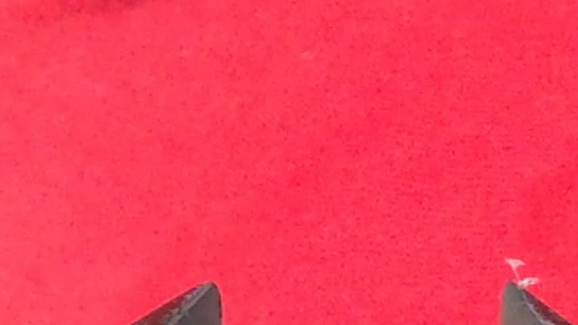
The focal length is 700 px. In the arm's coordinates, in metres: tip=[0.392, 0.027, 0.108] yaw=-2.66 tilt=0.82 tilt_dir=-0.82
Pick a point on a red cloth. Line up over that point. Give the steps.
Red cloth: pixel (326, 57)
Spot straight below the gripper: (443, 246)
Gap right in the image ≈ -0.042 m
Gap up in the image ≈ 0.065 m
Image right, in the arm's axes = (cos(yaw), sin(yaw)) = (cos(-2.66), sin(-2.66)) = (-0.886, -0.463)
Image up, in the arm's axes = (-sin(yaw), cos(yaw)) = (0.463, -0.886)
Move = gap right · image right + gap up · image up = -0.042 · (-0.886, -0.463) + 0.065 · (0.463, -0.886) = (0.067, -0.038) m
Target = tip + move = (0.392, 0.027) + (0.067, -0.038) = (0.459, -0.011) m
Length of the move = √(0.067² + (-0.038)²) = 0.077 m
Lined up before the move (within 0.02 m)? 0.077 ≥ 0.02, so no
